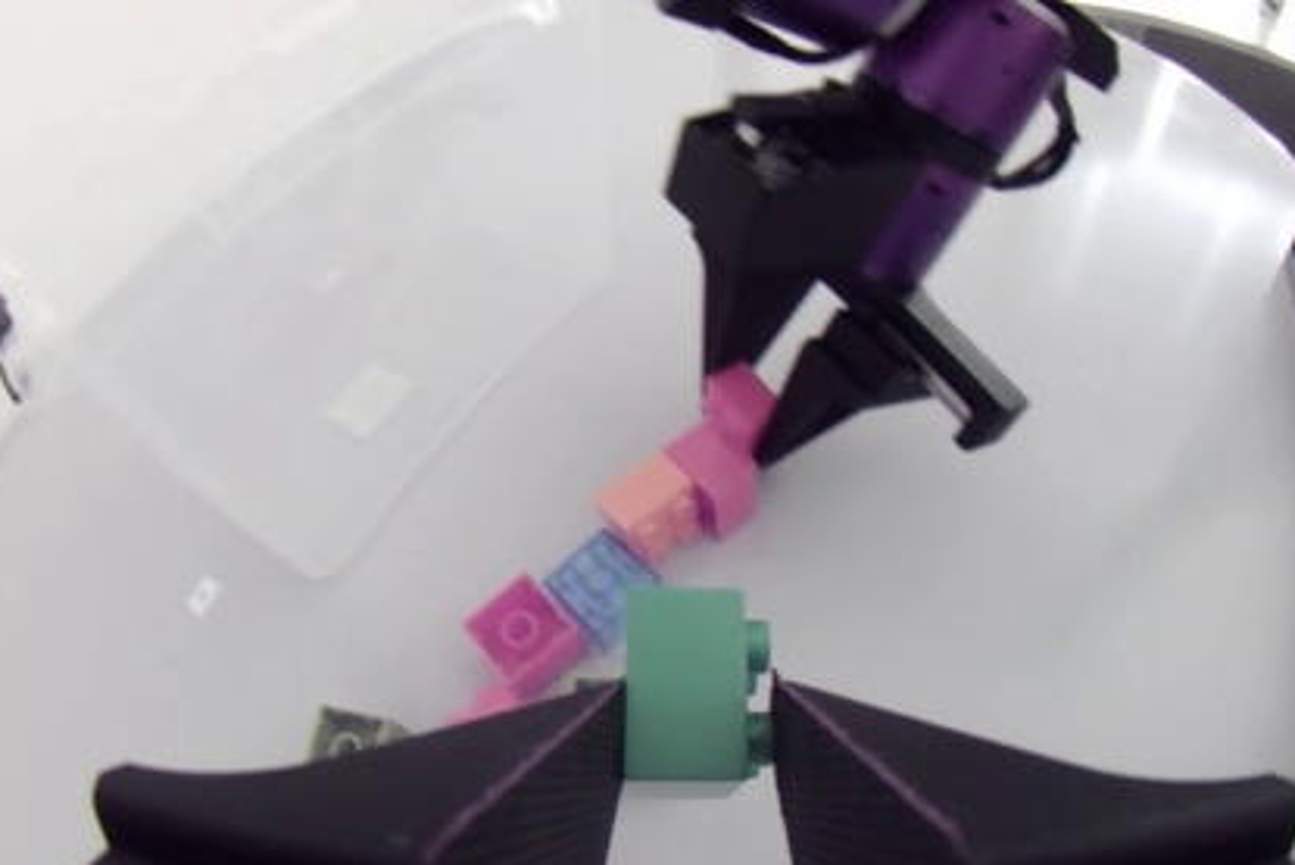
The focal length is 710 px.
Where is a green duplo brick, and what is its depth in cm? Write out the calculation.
Position in the image: (697, 738)
Opposite edges: (628, 683), (753, 683)
Apparent size = 753 − 628 = 125 px
Actual size ≈ 1.9 cm
Depth = focal length × actual size / apparent size = 710 × 1.9 / 125 = 10.8 cm
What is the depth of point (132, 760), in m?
0.244
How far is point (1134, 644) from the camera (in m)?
0.235
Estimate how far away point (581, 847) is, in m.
0.082
